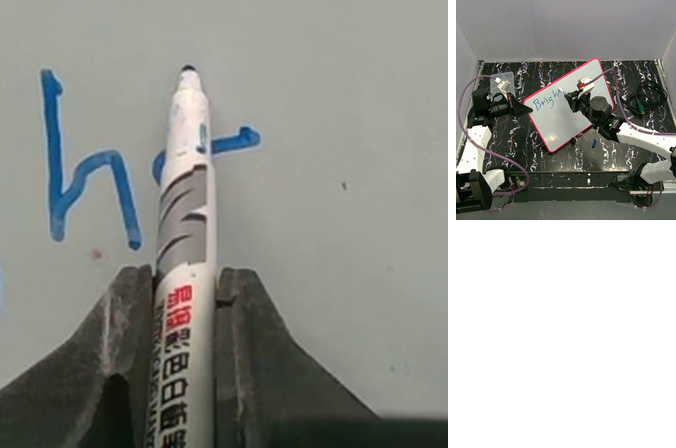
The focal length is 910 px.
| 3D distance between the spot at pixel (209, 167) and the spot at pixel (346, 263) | 0.05 m. |
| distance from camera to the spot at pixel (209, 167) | 0.17 m. |
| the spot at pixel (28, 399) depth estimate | 0.09 m. |
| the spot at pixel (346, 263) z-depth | 0.20 m. |
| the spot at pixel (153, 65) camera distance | 0.19 m. |
